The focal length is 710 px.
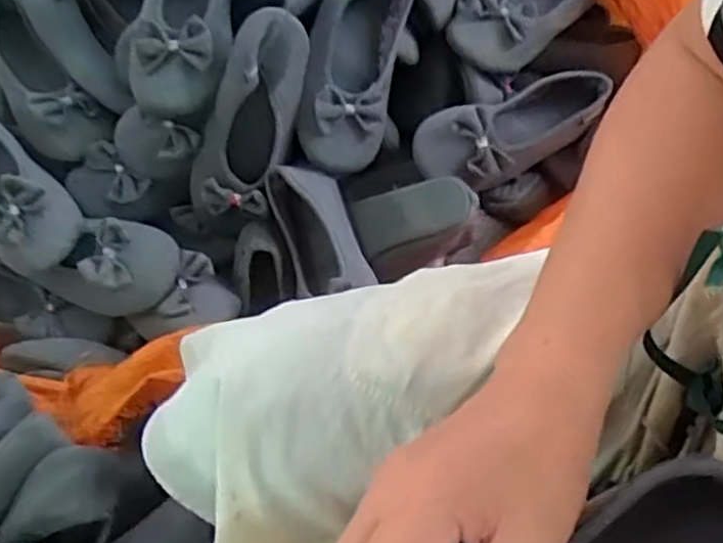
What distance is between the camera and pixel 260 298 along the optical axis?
0.73m

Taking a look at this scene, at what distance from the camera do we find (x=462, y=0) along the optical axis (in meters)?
0.81

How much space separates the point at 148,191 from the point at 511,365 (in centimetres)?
59.0

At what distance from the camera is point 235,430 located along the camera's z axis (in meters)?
0.38

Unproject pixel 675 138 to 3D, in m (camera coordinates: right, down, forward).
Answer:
(0.146, -0.062, 0.328)

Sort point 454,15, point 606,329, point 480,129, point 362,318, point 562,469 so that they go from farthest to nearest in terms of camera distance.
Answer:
point 454,15 > point 480,129 > point 362,318 > point 606,329 > point 562,469

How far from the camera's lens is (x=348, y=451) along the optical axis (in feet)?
1.26

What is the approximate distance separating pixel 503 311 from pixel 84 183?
0.55 meters

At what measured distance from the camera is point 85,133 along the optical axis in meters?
0.79

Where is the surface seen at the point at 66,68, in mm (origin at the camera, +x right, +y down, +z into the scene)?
(-338, -233, 821)

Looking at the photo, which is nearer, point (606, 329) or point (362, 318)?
point (606, 329)

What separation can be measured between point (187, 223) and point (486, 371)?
0.50 m

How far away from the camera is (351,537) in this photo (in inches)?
10.51

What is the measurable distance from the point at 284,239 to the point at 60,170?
0.27m

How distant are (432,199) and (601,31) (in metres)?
0.36

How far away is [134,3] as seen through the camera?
891 mm

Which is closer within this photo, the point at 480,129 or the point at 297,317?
the point at 297,317

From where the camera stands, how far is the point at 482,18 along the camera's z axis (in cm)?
79.0

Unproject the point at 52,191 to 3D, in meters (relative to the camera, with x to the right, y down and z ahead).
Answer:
(-0.326, -0.084, 0.755)

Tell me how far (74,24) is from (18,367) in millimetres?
406

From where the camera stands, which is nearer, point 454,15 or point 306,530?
point 306,530

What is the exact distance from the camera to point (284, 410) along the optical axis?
1.250ft

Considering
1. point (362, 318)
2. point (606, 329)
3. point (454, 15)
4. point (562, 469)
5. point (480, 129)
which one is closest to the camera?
point (562, 469)
